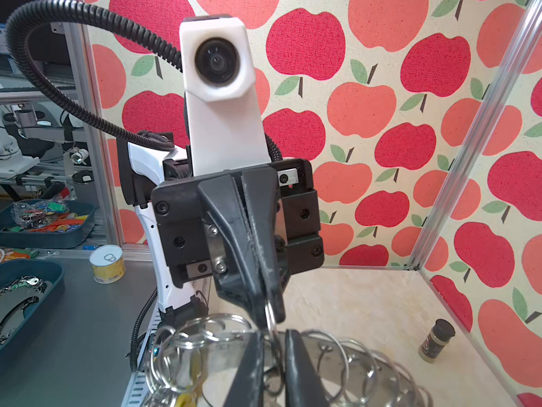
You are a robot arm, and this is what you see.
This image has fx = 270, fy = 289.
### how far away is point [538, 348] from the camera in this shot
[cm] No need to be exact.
60 centimetres.

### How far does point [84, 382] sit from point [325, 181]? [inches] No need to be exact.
28 inches.

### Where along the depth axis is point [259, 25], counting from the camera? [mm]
578 millimetres.

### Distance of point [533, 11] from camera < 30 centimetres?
No.

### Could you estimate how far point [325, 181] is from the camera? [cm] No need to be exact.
79 centimetres.

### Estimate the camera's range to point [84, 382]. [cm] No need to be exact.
53 centimetres.

